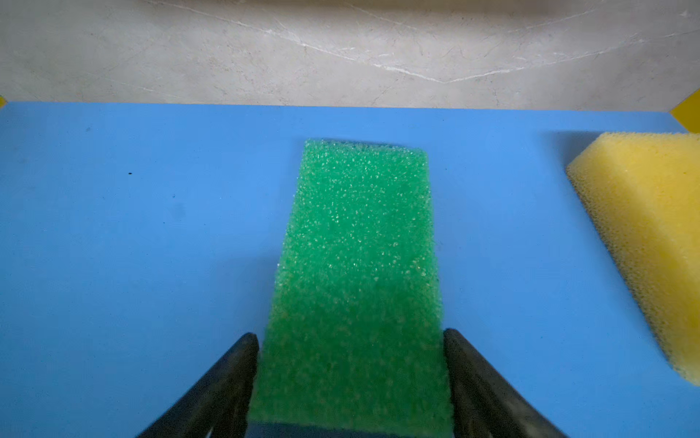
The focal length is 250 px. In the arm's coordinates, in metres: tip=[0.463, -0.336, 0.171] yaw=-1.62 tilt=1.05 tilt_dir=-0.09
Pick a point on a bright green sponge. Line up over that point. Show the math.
Bright green sponge: at (356, 273)
Spot straight below the gripper: (349, 348)
Error right in the picture ≈ 0.002 m
Error up in the picture ≈ 0.023 m
Picture right, in the arm's axes = (cos(yaw), sin(yaw)) = (cos(-1.62), sin(-1.62)) = (-0.049, -0.999)
Picture up, in the arm's axes = (-sin(yaw), cos(yaw)) = (0.999, -0.049)
Move = error right * picture right + error up * picture up = 0.002 * (-0.049, -0.999) + 0.023 * (0.999, -0.049) = (0.023, -0.003) m
New position = tip + move = (0.463, -0.336) + (0.023, -0.003) = (0.486, -0.339) m
Distance to move = sqrt(0.023^2 + (-0.003)^2) = 0.023 m
Lined up to begin with (within 0.02 m)? 0.023 >= 0.02, so no
